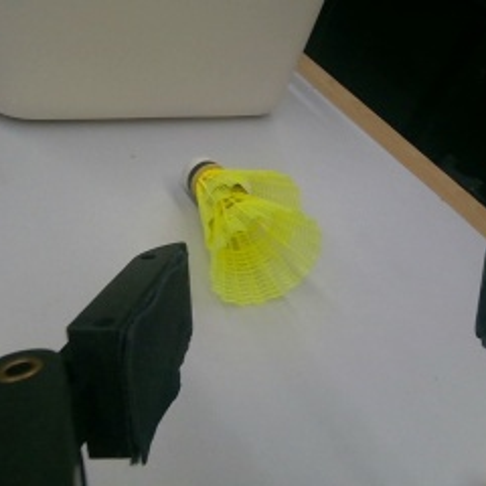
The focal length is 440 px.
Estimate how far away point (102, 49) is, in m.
0.272
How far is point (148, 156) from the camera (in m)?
0.308
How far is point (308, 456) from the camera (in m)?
0.202
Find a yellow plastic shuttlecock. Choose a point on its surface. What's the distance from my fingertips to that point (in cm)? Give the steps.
Where the fingertips would meet: pixel (331, 268), depth: about 11.2 cm
Yellow plastic shuttlecock: pixel (264, 237), depth: about 26.8 cm
Forward = object depth - fingertip depth = 26.8 - 11.2 = 15.6 cm
Right of the fingertips: about -2.9 cm
Down from the fingertips: about -0.9 cm
Total distance = sqrt(forward^2 + right^2 + down^2) = sqrt(15.6^2 + (-2.9)^2 + (-0.9)^2) = 15.9 cm
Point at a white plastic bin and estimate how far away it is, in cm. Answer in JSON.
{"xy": [63, 59], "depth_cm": 26.5}
